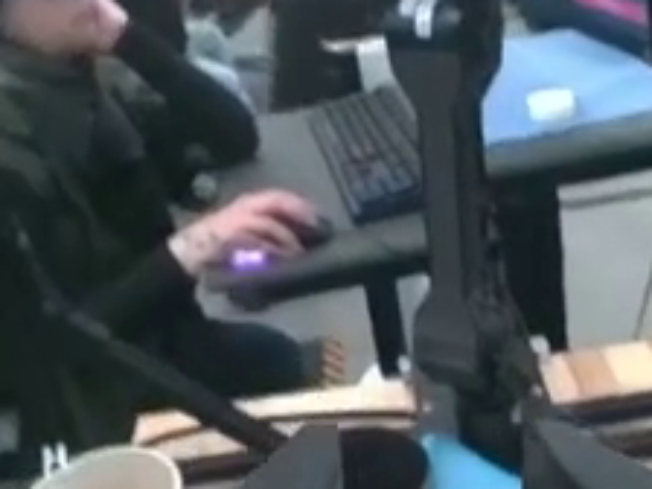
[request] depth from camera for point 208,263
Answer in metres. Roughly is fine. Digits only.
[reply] 1.2
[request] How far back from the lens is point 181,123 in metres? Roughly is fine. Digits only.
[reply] 1.4
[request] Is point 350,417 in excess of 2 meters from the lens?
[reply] no
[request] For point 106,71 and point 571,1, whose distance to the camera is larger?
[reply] point 106,71
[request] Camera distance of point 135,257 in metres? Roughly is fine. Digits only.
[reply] 1.3
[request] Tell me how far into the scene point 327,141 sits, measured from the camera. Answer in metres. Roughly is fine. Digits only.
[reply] 1.4
